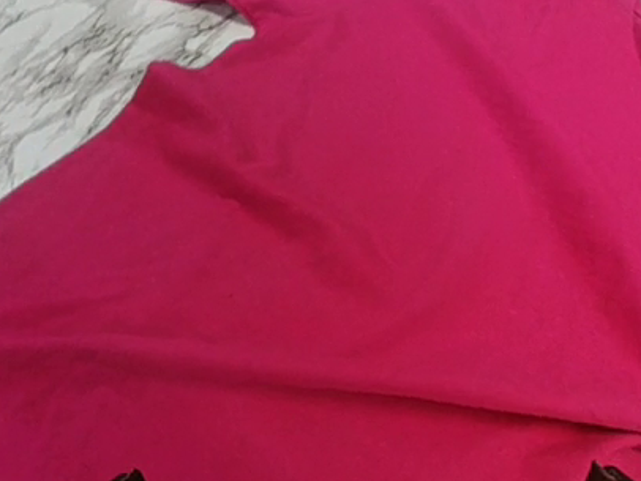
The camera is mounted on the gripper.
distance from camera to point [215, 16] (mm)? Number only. 301
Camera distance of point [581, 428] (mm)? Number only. 184
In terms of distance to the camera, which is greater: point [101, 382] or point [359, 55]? point [359, 55]
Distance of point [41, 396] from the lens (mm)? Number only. 194
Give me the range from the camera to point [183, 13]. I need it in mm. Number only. 303
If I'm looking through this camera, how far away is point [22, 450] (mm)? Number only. 183
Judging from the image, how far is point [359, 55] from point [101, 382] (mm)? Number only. 208
